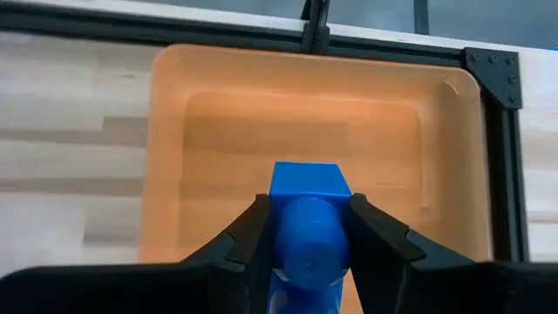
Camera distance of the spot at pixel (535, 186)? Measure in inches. The spot at pixel (535, 186) sits about 11.8 inches away.
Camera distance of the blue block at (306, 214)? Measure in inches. The blue block at (306, 214) sits about 3.5 inches away.
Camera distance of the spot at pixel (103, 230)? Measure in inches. The spot at pixel (103, 230) sits about 9.6 inches away.
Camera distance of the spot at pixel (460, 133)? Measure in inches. The spot at pixel (460, 133) sits about 10.2 inches away.
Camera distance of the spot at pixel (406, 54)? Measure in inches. The spot at pixel (406, 54) sits about 11.1 inches away.
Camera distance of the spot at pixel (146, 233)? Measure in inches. The spot at pixel (146, 233) sits about 9.8 inches away.
